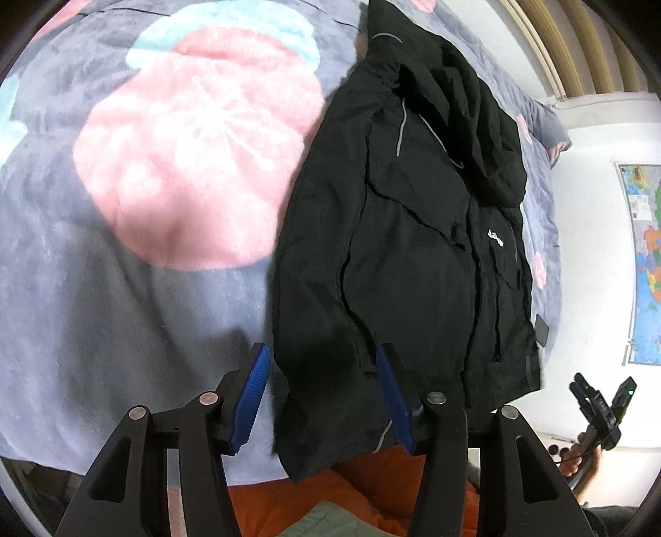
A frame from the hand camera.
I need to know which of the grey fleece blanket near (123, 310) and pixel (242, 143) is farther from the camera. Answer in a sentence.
Of the two, the grey fleece blanket near (123, 310) and pixel (242, 143), the farther is pixel (242, 143).
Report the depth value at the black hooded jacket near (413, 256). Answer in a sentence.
The scene depth at the black hooded jacket near (413, 256) is 8 inches.
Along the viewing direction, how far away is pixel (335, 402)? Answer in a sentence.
From the lens, pixel (335, 402) is about 6 inches away.
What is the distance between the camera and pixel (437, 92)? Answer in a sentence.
The photo places pixel (437, 92) at a depth of 8 inches.
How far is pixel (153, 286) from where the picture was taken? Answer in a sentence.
Pixel (153, 286) has a depth from the camera of 5 inches.
